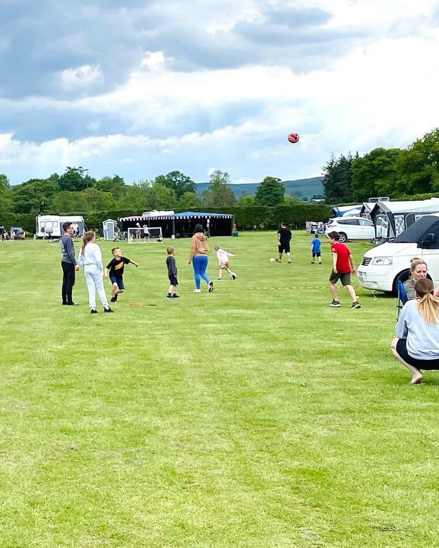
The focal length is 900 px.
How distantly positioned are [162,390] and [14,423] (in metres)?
2.00

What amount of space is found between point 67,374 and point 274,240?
50309 millimetres

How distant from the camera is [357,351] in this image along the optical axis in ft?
41.4

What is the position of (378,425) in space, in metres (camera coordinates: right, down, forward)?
(1.43, 1.36, 8.18)

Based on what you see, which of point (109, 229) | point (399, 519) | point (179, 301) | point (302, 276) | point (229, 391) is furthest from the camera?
point (109, 229)

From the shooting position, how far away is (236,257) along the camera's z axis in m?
40.0

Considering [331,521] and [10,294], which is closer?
[331,521]

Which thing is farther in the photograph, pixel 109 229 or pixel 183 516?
pixel 109 229

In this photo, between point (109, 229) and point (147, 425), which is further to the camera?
point (109, 229)

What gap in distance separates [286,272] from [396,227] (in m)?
10.7

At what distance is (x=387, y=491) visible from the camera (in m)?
6.26

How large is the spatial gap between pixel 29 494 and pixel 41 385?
3.98 m

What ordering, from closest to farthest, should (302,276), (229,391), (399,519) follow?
(399,519)
(229,391)
(302,276)

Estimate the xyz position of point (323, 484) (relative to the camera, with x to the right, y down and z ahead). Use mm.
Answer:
(740, 1492, 6462)

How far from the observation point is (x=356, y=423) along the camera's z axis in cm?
827

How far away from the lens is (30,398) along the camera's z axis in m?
9.46

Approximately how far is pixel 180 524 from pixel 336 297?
526 inches

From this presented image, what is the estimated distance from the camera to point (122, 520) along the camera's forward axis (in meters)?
5.77

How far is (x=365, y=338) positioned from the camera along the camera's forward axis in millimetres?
13816

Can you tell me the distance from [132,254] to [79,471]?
36877 mm

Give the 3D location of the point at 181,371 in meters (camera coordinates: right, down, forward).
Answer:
(-0.46, 1.19, 11.10)

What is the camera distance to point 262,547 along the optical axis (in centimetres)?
529

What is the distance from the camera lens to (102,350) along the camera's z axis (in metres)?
12.8
